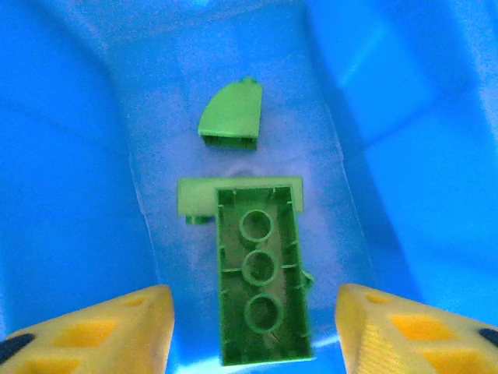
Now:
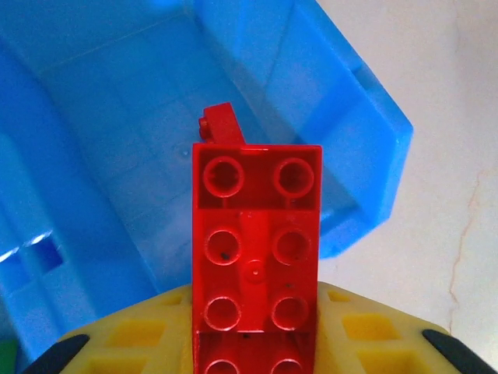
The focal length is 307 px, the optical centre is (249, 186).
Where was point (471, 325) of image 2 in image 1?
out of view
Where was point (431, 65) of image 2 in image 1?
out of view
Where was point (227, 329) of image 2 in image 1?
moved
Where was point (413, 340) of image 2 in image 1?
on the gripper
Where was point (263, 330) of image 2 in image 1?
moved
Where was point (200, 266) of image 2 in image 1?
moved
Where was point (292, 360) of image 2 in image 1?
moved
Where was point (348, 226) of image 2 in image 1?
out of view
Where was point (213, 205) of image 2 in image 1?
moved
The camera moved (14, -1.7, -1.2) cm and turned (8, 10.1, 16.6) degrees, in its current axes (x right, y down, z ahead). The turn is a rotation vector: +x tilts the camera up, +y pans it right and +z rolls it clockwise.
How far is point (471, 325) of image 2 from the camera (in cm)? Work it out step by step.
In image 1: out of view, so can't triangulate
Estimated depth ≈ 22.7 cm
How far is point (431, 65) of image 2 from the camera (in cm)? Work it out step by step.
In image 1: out of view, so can't triangulate
Estimated depth ≈ 28.3 cm
